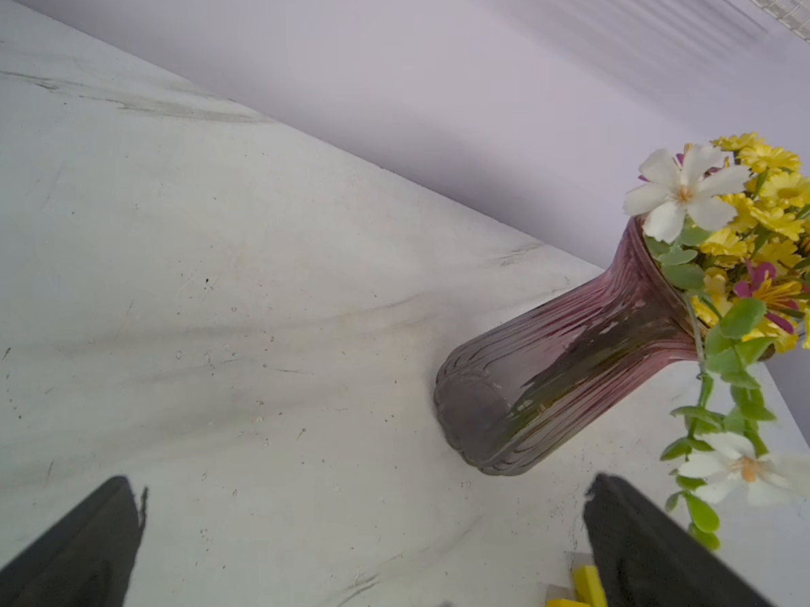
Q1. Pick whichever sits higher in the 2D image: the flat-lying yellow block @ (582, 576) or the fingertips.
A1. the fingertips

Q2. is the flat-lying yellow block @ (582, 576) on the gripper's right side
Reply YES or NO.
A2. YES

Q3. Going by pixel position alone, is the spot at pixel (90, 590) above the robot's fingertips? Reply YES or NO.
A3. NO

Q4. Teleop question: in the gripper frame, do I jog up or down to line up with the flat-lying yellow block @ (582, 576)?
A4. down

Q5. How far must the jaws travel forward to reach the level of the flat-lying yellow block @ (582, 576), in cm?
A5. 15

